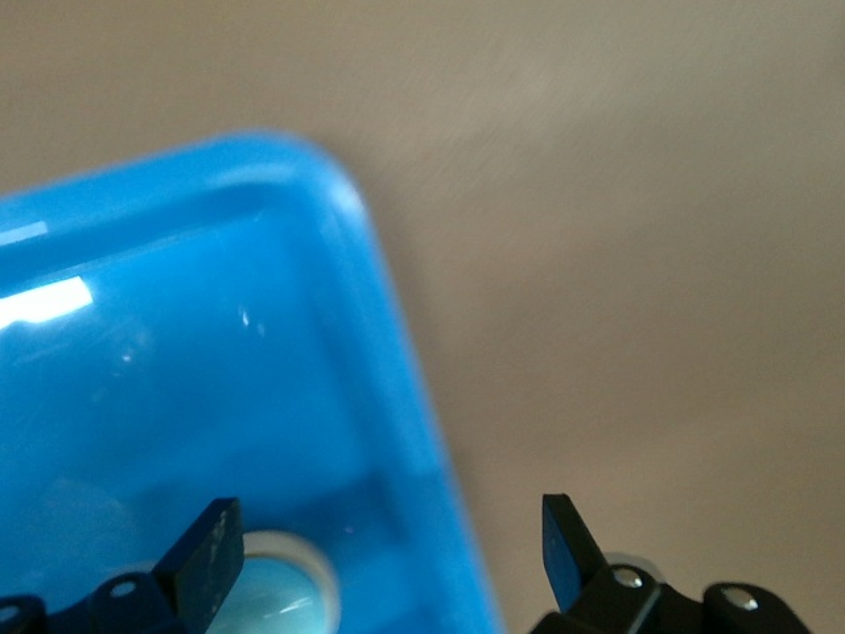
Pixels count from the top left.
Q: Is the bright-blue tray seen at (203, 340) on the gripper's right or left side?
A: Left.
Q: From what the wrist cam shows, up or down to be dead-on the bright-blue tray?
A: Up.
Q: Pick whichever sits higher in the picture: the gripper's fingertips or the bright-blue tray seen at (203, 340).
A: The bright-blue tray seen at (203, 340).
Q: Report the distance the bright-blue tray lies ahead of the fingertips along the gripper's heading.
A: 1.5 inches.
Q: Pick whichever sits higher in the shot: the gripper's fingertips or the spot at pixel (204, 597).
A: The gripper's fingertips.
